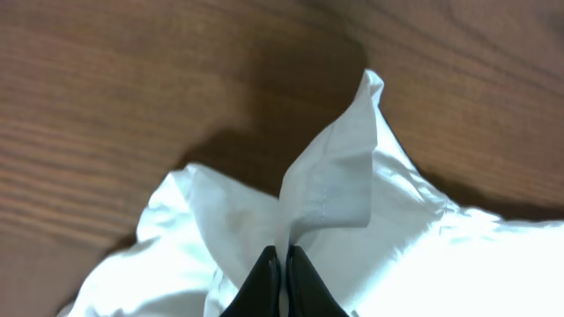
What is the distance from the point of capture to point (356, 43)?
8.45 inches

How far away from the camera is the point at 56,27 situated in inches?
7.72

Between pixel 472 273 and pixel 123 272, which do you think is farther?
pixel 472 273

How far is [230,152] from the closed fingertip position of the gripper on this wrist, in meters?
0.13

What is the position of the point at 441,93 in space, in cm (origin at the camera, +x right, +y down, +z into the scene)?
(12.3, -5.1, 22.2)

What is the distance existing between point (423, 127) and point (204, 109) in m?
0.17

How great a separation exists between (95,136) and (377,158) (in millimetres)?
204

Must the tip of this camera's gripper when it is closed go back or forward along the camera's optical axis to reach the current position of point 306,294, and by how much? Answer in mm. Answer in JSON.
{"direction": "back", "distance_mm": 34}

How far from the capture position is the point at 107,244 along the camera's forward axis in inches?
8.07

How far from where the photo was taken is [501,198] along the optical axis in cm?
23.0

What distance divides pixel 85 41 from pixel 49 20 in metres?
0.03

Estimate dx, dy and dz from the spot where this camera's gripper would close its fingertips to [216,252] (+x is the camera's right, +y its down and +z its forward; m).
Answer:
(-0.043, 0.027, 0.090)

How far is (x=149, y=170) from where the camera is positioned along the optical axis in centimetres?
20.5

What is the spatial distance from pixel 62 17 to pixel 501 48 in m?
0.33

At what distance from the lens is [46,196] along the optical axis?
200 mm

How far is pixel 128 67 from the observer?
0.20m

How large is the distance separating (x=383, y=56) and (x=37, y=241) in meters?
0.29

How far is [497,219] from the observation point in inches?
8.95

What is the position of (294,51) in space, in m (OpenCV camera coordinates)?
(0.008, -0.079, 0.211)

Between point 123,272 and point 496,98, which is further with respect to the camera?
point 496,98

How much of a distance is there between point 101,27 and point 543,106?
0.34m

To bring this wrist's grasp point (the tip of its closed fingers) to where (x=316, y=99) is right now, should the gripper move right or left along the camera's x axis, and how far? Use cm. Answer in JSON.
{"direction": "right", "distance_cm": 2.5}

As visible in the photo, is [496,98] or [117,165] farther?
[496,98]

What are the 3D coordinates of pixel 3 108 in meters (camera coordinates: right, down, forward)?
(-0.193, -0.035, 0.195)

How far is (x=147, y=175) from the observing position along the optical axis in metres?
0.20
